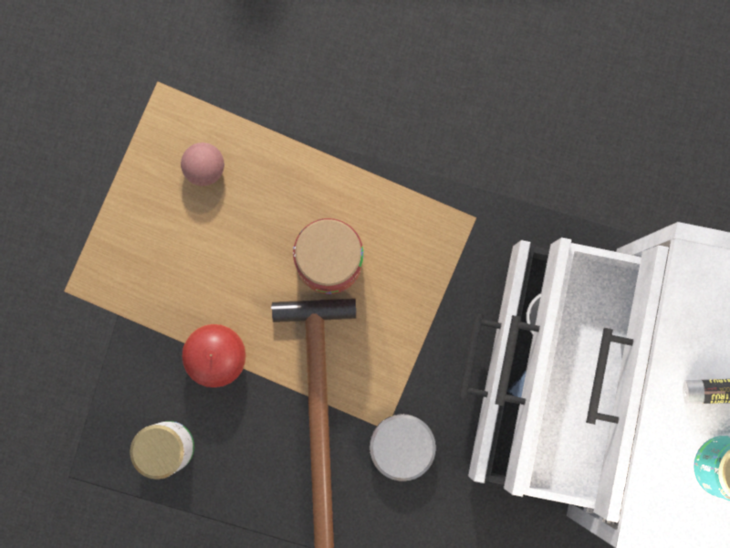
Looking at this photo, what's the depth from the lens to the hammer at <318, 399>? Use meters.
1.77 metres.
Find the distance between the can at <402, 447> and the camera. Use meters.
1.76 metres.
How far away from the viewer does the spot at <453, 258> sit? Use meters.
1.81 metres.
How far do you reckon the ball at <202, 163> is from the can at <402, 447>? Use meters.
0.45 metres.
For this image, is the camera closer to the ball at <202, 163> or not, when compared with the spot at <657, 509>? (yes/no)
No.
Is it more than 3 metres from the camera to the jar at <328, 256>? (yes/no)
No.
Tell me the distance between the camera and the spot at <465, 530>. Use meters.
1.79 metres.
